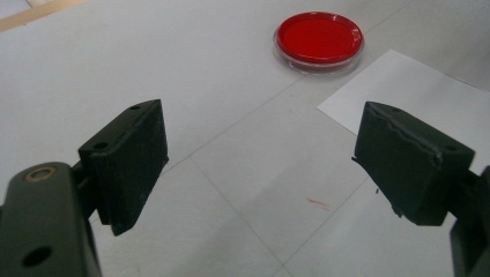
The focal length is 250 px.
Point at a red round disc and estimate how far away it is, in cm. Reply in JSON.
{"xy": [320, 38], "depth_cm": 22.6}
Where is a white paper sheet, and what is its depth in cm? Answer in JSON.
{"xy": [399, 83], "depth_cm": 20.5}
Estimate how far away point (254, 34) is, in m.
0.258
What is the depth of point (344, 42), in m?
0.221
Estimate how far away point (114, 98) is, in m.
0.214
